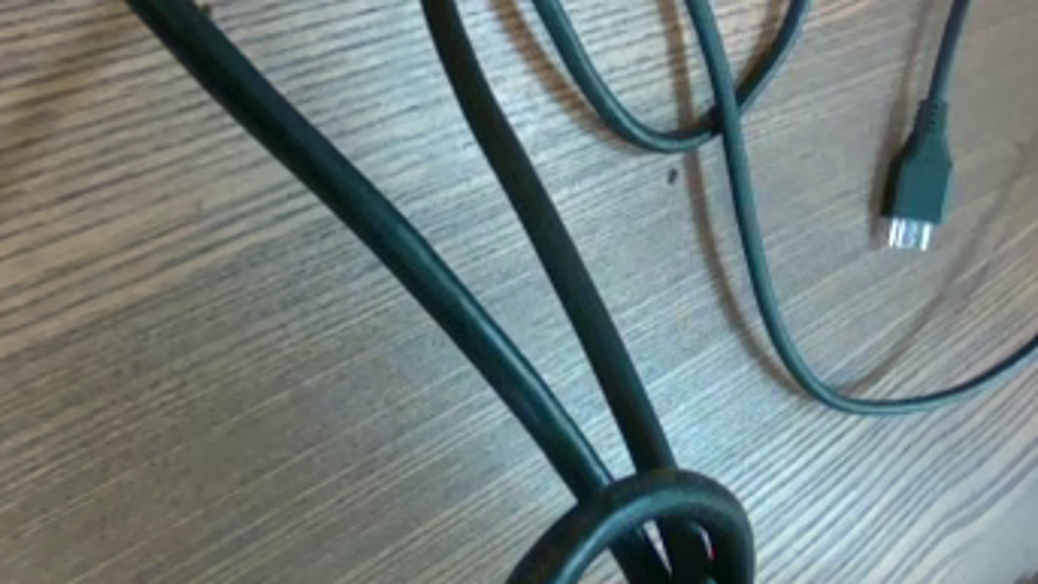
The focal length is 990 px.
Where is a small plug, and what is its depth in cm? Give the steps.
Position in the image: (921, 167)
Endpoints: (909, 249), (930, 99)
Size in the image = sqrt((930 - 909)**2 + (249 - 99)**2) = 151 px
Real size ~ 5.2 cm
Distance from the camera = focal length * real size / size in the image = 990 * 5.2 / 151 = 34.1 cm
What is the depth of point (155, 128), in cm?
17.7
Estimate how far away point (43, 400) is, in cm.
17.5
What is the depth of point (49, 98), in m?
0.164
